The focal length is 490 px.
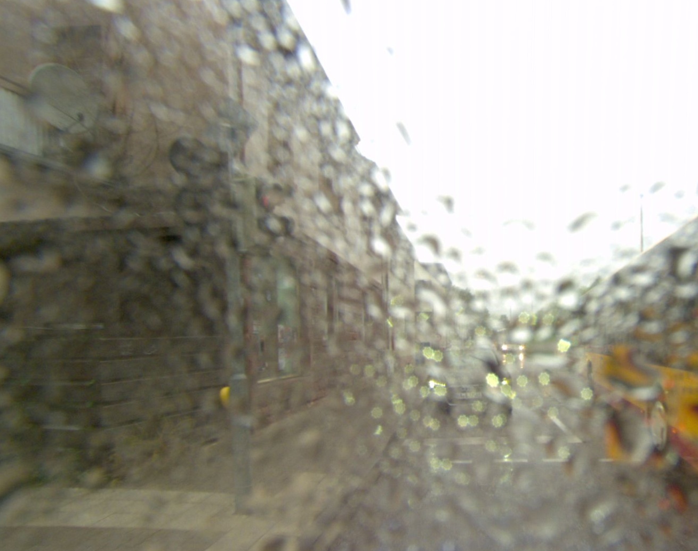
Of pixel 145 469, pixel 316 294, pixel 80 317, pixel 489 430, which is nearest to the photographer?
pixel 145 469

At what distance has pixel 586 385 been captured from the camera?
431 inches

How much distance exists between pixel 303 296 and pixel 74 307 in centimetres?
423

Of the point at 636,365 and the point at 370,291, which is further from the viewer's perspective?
the point at 370,291

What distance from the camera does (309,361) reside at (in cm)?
1066

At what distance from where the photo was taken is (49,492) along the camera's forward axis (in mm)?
5547

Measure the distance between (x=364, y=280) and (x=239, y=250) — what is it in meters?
11.3

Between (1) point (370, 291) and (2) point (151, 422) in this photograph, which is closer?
(2) point (151, 422)

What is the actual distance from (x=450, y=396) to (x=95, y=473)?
6587mm

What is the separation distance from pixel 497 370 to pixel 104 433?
6775 mm

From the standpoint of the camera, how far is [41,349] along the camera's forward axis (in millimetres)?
7074

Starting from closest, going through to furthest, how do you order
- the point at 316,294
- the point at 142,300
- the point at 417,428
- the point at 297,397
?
the point at 142,300 → the point at 417,428 → the point at 297,397 → the point at 316,294

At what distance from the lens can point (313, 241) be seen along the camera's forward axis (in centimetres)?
1151

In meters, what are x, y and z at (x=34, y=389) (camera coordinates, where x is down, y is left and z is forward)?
(1.31, 3.34, 5.97)

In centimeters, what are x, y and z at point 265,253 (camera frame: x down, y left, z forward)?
(-16, 69, 468)

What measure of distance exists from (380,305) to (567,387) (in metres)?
8.99

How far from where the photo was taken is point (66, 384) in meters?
5.82

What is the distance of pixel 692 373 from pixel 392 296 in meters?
17.1

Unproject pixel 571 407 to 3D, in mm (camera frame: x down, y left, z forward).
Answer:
(2378, -4083, 8062)

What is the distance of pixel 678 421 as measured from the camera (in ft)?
14.1

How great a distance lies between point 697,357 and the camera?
3.90 metres

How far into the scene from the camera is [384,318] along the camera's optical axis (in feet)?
62.7

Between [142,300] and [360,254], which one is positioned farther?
[360,254]
